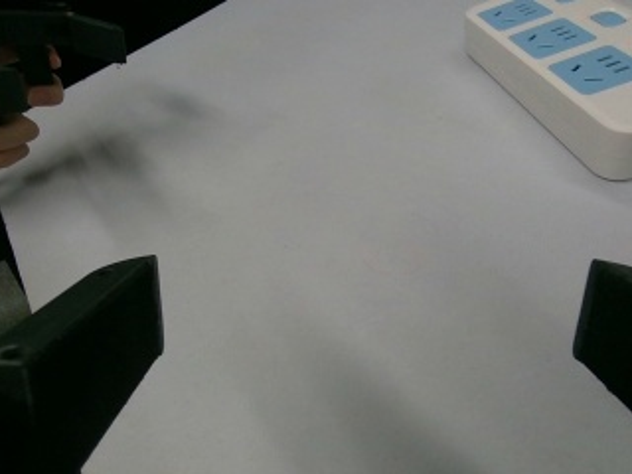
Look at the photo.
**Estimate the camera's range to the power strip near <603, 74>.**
203 mm

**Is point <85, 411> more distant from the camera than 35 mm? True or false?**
True

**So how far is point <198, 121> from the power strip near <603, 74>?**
280 mm

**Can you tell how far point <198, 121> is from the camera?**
354 mm

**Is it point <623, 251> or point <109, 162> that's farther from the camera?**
Point <109, 162>

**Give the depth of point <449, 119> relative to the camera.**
261 mm

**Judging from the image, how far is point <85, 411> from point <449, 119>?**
247 mm

